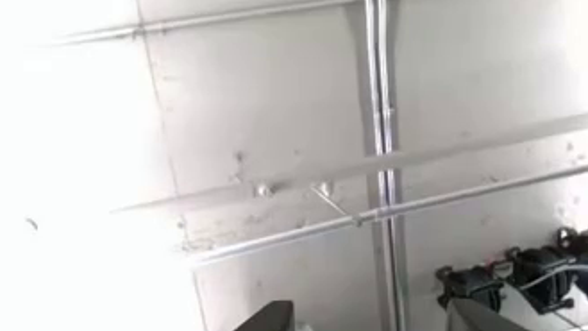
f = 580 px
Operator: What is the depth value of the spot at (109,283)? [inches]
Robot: about 69.1 inches
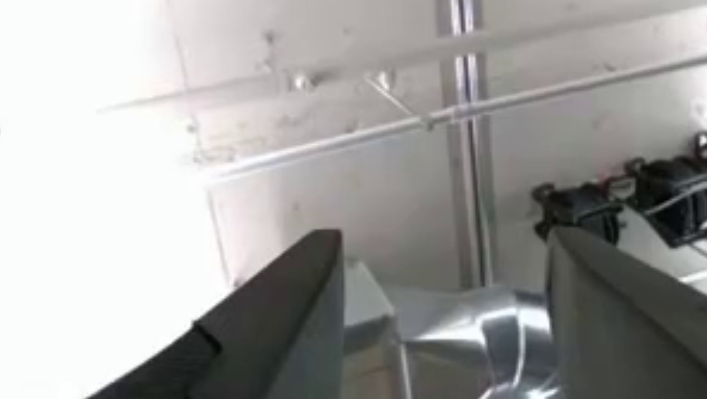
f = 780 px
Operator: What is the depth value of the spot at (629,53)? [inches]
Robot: about 77.4 inches
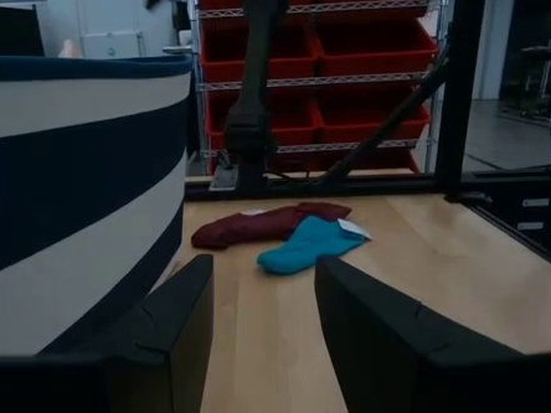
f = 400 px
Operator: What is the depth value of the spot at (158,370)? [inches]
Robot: about 2.0 inches
